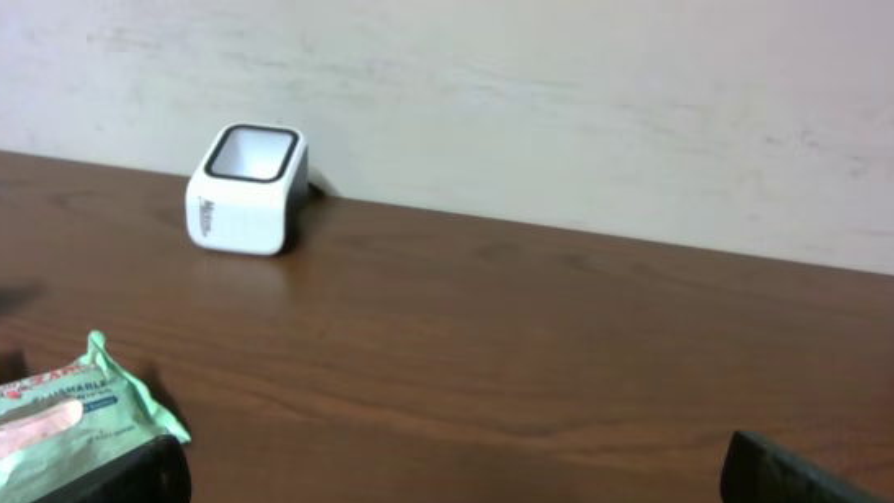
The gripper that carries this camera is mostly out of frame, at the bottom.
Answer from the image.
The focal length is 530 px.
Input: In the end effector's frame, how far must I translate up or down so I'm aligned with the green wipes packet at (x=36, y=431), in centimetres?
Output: down 9.3 cm
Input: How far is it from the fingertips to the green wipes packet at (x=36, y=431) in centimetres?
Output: 25.0 cm
